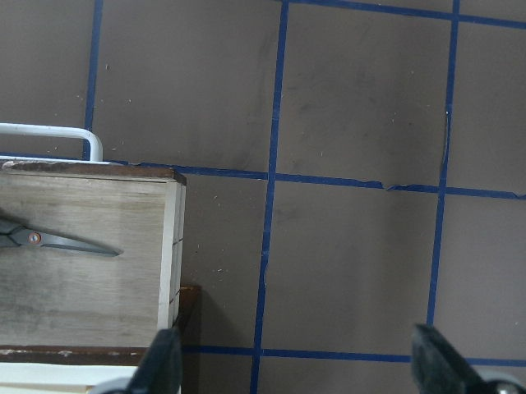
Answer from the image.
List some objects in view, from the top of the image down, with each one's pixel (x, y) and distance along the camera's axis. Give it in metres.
- black scissors: [12, 234], 0.366 m
- wooden drawer: [49, 296], 0.374 m

